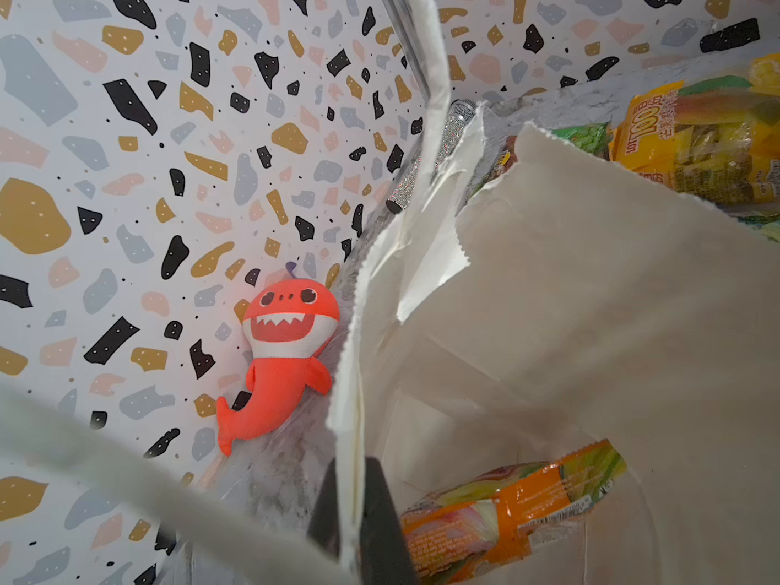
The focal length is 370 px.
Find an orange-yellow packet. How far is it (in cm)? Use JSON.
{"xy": [765, 134], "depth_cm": 30.0}
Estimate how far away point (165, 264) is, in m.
0.443
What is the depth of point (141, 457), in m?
0.434
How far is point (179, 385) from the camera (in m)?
0.466
